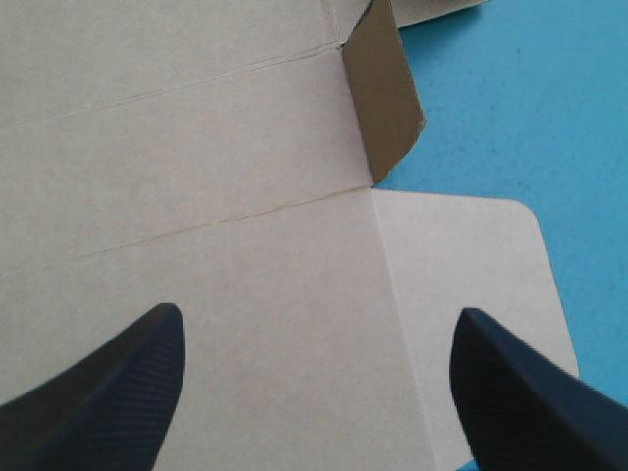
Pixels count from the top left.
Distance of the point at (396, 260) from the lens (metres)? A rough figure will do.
0.31

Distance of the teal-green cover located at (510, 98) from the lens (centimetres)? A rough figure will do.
32

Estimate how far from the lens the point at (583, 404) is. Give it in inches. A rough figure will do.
3

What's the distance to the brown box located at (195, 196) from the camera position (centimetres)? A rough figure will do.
33

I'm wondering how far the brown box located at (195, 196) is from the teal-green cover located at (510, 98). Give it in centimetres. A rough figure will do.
22

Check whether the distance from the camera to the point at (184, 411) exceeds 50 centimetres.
No.

